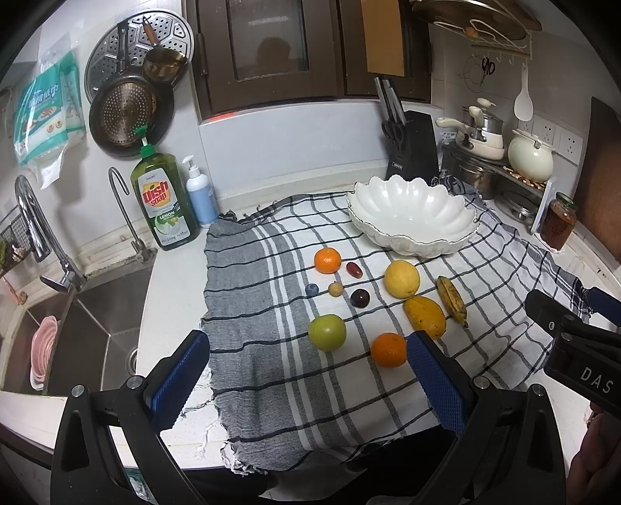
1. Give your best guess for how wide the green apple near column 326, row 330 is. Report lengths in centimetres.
4.7 centimetres.
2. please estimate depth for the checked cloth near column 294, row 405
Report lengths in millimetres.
247 millimetres.
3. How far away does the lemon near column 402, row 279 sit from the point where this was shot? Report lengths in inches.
12.9 inches.
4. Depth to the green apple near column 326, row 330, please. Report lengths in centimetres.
28.0 centimetres.
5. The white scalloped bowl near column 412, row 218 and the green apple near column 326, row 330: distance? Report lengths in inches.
14.8 inches.
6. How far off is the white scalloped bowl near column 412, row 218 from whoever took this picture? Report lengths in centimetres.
51.8 centimetres.
